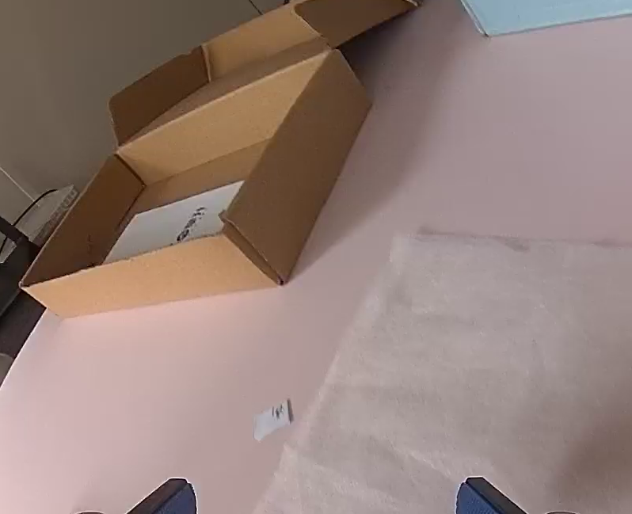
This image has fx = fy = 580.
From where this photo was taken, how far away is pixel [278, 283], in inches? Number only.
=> 12.3
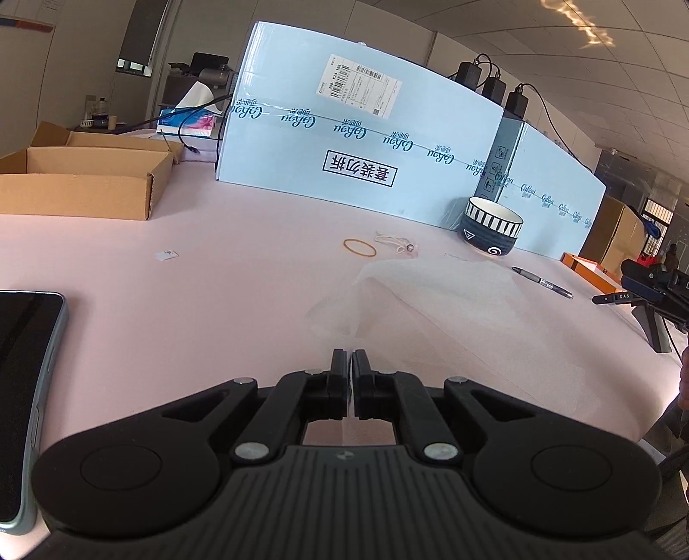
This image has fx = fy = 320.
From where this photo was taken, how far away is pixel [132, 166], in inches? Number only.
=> 15.0
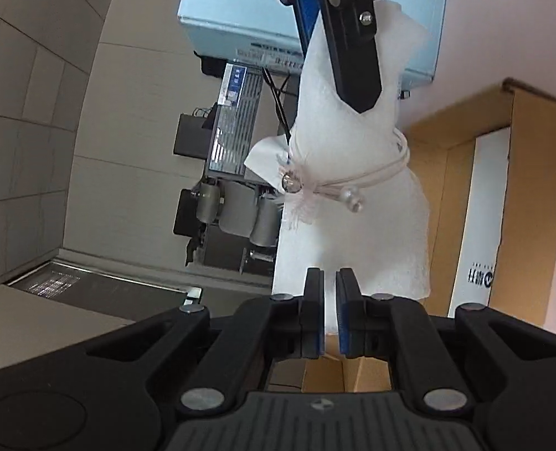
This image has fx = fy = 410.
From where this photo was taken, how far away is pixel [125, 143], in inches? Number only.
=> 157.9
